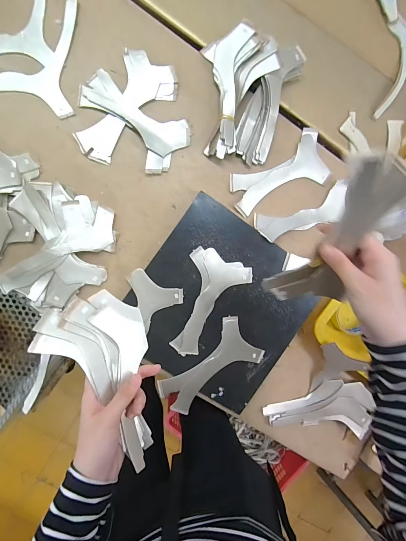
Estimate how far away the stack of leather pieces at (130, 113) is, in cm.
48.9
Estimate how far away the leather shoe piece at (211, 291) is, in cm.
51.4
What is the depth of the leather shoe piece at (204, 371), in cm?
52.5
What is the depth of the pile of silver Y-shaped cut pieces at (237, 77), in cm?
49.6
